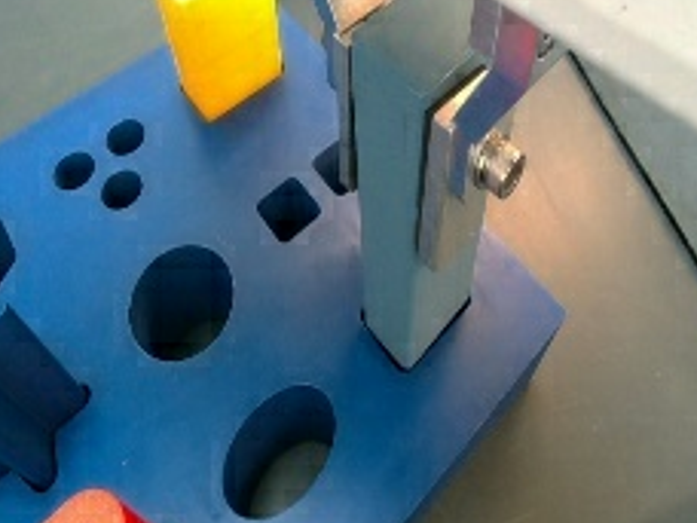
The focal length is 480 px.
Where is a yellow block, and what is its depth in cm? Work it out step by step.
Location: (221, 19)
Opposite edges: (170, 35), (273, 4)
Apparent span = √((273 - 170)² + (35 - 4)²) = 108 px
True span ≈ 5.0 cm
Depth = focal length · true span / apparent span = 480 · 5.0 / 108 = 22.2 cm
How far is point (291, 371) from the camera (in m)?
0.19
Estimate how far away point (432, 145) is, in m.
0.12
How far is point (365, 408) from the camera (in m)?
0.19
